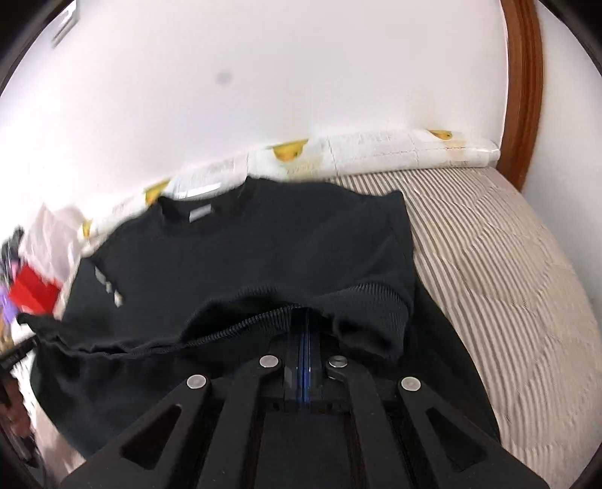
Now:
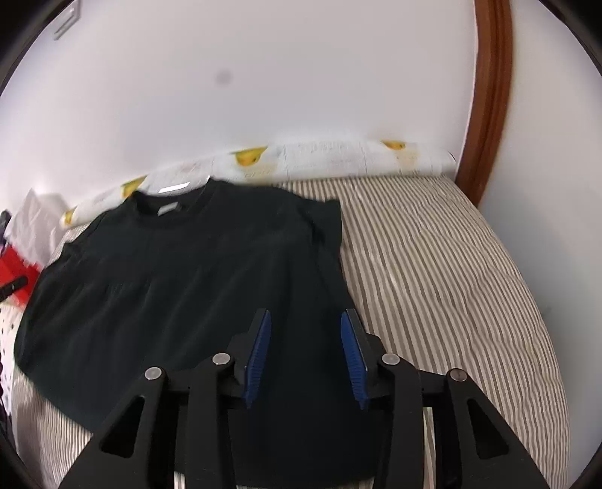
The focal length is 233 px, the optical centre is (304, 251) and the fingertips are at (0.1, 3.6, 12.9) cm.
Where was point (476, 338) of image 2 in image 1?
[546, 337]
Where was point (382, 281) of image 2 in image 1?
[459, 284]
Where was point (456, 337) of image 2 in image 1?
[531, 339]
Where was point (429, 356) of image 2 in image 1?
[510, 360]
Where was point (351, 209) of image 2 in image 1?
[410, 203]
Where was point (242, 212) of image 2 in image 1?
[292, 213]
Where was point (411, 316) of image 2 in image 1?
[492, 323]
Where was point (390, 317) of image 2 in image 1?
[472, 323]
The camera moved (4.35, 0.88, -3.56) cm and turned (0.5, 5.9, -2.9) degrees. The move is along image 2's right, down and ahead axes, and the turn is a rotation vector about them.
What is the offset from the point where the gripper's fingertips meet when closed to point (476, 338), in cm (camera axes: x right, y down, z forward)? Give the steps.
Same point in image 1: (546, 337)
Lens distortion: too large to triangulate
Depth by eye: about 17.1 cm
Right of the camera: about 17.1 cm
Down from the camera: about 8.6 cm
Offset = (right, down, depth) - fingertips = (17.1, 8.6, 17.1) - (0.1, 3.6, 12.9) = (17.0, 5.0, 4.2) cm
Between the fingers? no
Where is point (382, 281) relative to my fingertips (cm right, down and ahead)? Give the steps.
Same point in image 1: (459, 284)
Lens distortion: too large to triangulate
Depth by eye: about 23.3 cm
Right of the camera: about 8.2 cm
Down from the camera: about 3.1 cm
Offset = (right, down, depth) - fingertips = (8.2, 3.1, 23.3) - (0.1, 3.6, 12.9) = (8.1, -0.5, 10.4) cm
Between the fingers? no
